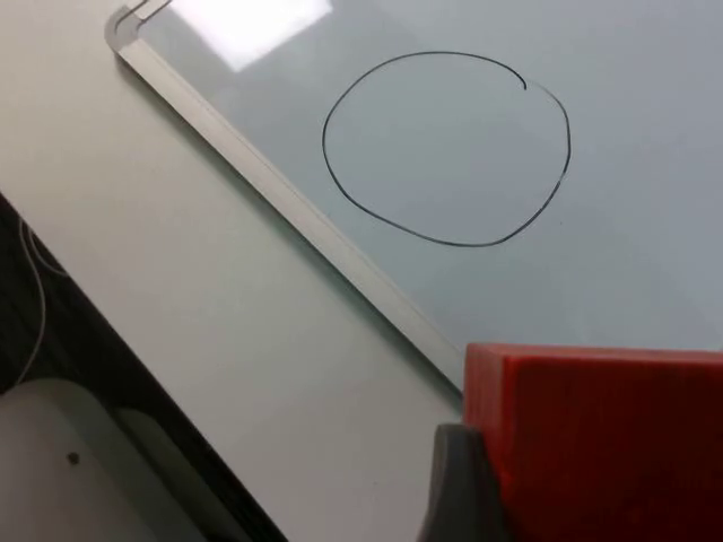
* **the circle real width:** 14 centimeters.
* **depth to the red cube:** 11 centimeters.
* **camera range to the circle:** 39 centimeters.
